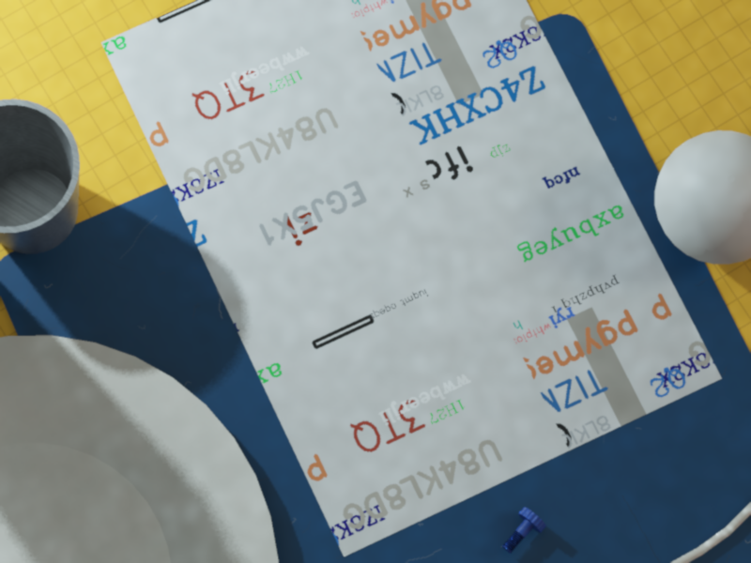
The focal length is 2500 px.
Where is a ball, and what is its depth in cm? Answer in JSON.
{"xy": [708, 197], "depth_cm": 121.2}
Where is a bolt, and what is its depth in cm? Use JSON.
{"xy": [524, 528], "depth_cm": 122.7}
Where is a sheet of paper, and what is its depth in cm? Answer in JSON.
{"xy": [409, 240], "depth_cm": 127.3}
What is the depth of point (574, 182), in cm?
128.0
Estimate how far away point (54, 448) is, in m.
1.24
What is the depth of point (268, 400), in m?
1.25
